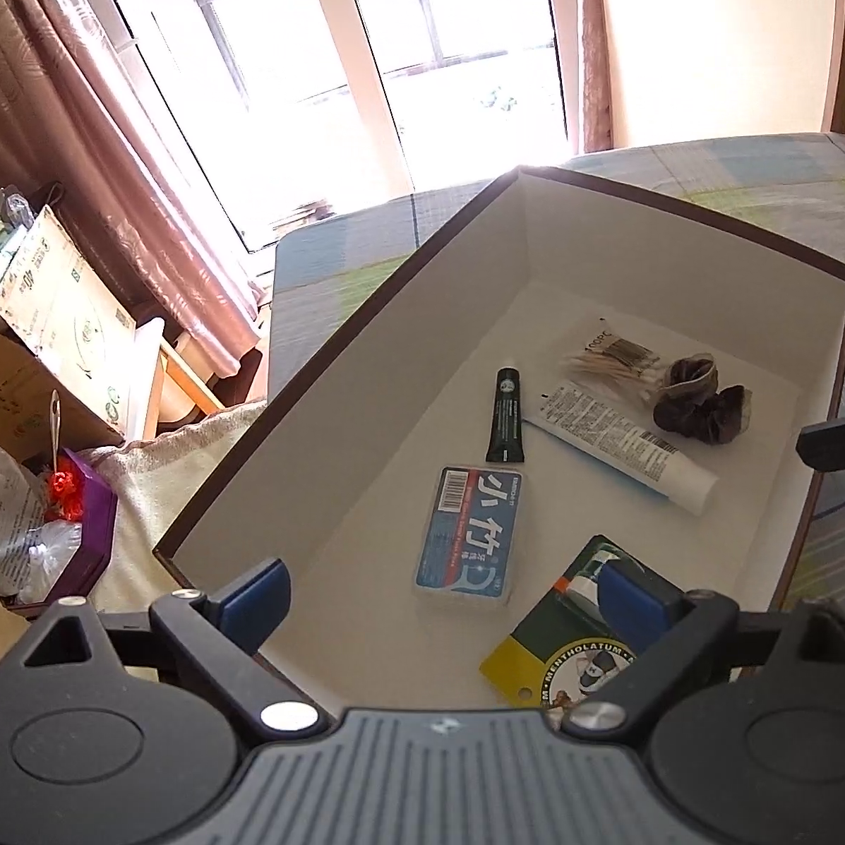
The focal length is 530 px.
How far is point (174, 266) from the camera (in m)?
1.283
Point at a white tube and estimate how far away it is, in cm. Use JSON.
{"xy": [618, 443], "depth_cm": 31.7}
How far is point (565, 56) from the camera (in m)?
1.262
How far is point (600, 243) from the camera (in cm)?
35.0
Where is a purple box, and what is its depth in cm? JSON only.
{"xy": [80, 524], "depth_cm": 69.8}
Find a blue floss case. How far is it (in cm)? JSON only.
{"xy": [470, 539], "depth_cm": 29.1}
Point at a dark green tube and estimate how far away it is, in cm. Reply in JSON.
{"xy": [507, 415], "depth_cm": 35.3}
